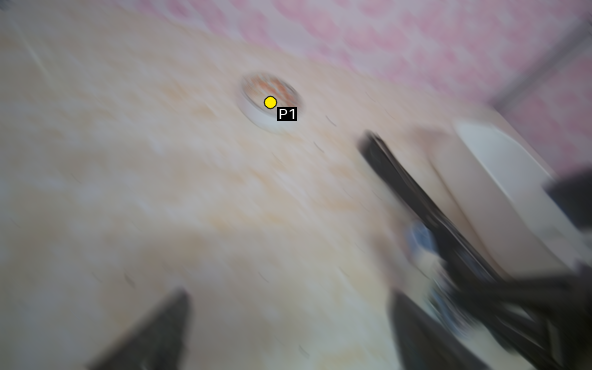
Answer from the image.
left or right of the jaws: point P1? Left
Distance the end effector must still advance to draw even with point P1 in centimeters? 29.6 centimeters
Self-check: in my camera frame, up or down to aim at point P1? Up
